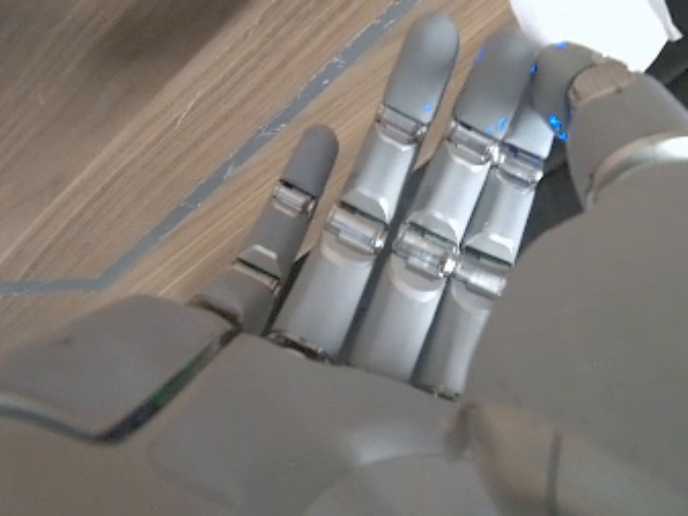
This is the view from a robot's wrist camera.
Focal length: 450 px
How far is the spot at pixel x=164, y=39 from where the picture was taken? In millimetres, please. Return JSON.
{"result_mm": 237}

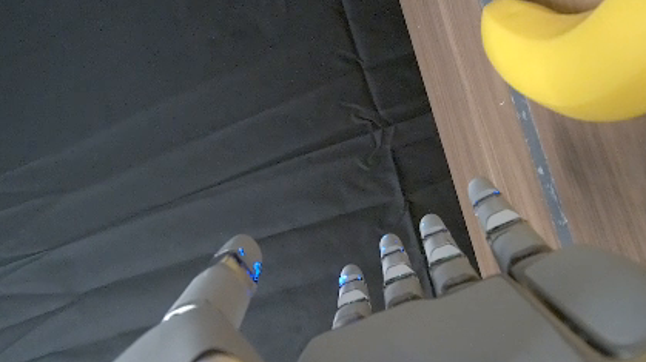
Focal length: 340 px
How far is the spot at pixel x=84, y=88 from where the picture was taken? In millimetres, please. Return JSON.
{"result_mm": 679}

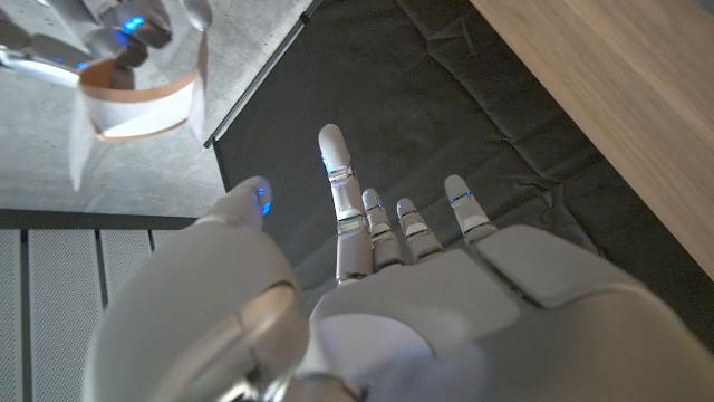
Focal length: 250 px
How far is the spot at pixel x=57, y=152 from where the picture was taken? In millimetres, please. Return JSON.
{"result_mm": 816}

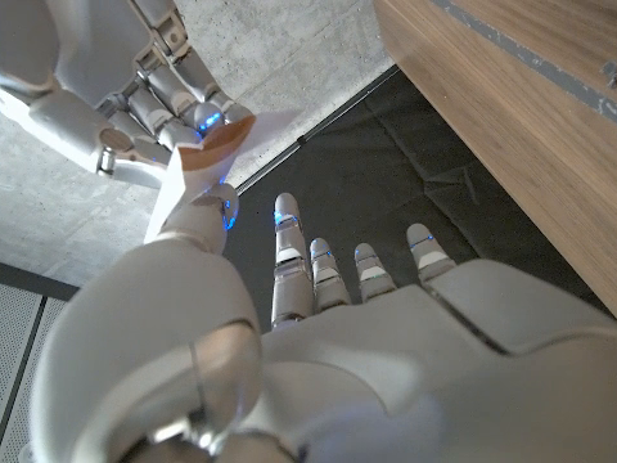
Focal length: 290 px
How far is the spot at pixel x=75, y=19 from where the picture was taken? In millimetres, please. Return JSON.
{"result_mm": 144}

